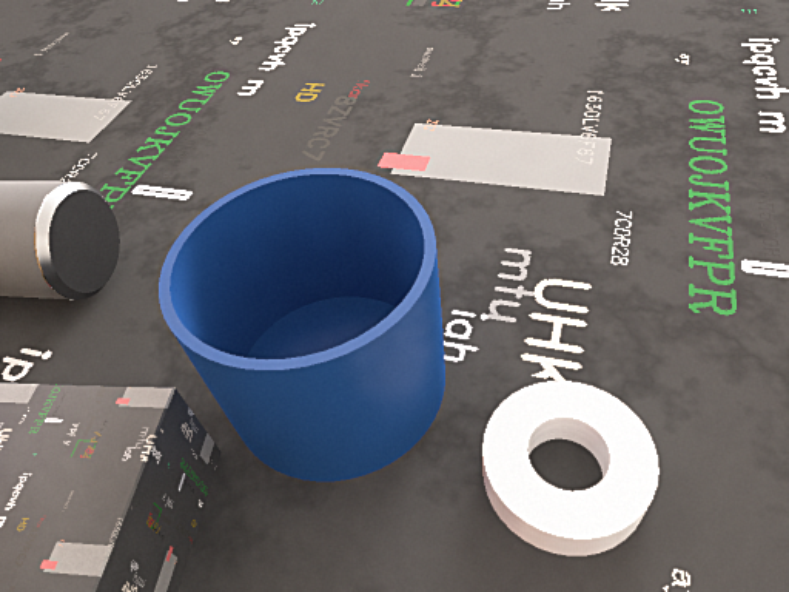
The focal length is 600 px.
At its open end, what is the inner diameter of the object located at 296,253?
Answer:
About 3.9 in.
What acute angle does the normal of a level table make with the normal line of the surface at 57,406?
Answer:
About 0 degrees.
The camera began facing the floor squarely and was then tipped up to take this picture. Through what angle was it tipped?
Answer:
About 42 degrees.
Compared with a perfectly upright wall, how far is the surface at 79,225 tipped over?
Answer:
About 0 degrees.
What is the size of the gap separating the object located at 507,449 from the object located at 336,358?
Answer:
About 1.1 in.
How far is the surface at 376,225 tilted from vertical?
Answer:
About 0 degrees.
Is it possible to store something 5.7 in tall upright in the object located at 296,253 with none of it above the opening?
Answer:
No.
